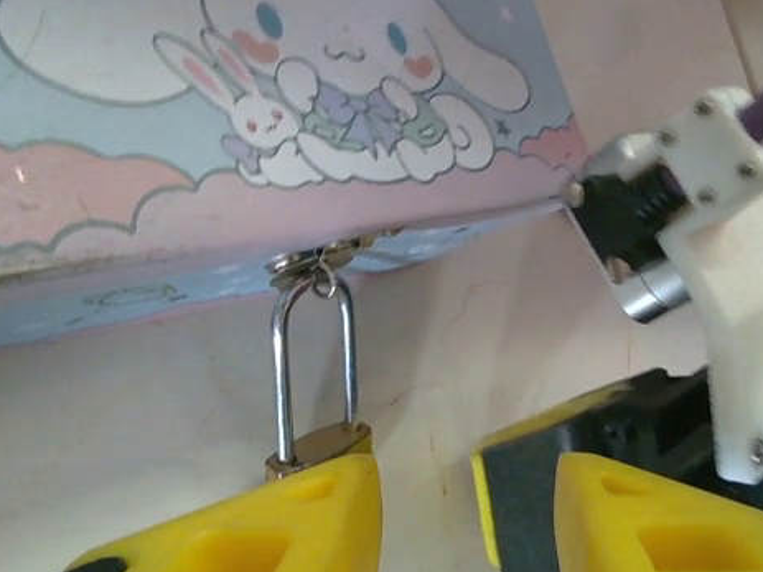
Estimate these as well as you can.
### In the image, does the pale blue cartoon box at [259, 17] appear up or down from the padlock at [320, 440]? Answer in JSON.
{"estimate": "up"}

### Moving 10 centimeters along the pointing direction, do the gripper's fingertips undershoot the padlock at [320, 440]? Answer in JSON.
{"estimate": false}

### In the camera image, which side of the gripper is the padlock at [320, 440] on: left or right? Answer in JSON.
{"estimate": "left"}

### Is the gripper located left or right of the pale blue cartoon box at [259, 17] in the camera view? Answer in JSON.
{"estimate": "right"}

